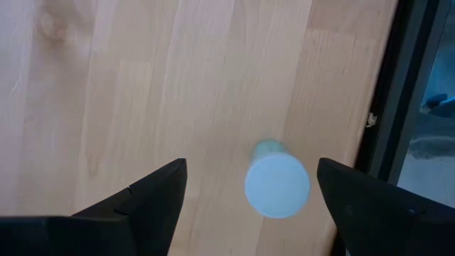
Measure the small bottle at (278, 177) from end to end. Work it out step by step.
Actual size ~ 2.8 cm
Endpoints: (267, 216), (287, 150)
Size in the image = sqrt((287 - 267)**2 + (216 - 150)**2) = 69 px
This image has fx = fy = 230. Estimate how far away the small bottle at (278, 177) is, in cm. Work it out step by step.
Depth = focal length * actual size / size in the image = 230 * 2.8 / 69 = 9.3 cm
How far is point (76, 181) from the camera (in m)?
0.172
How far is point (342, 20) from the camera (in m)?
0.143
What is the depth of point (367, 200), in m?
0.070
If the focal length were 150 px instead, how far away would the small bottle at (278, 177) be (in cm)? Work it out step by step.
Depth = focal length * actual size / size in the image = 150 * 2.8 / 69 = 6.1 cm
